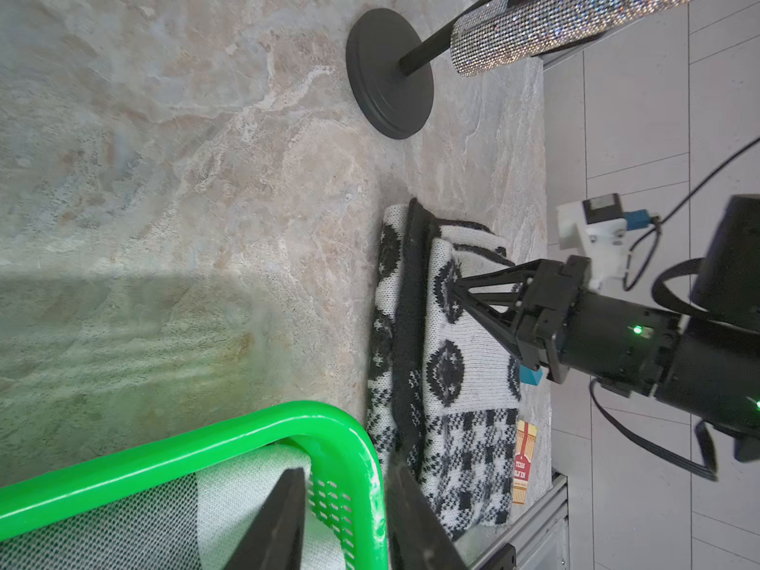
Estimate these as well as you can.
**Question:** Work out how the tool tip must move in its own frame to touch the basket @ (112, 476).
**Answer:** Left 9.2 cm, down 2.6 cm, forward 1.6 cm

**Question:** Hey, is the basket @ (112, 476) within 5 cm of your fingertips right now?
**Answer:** No

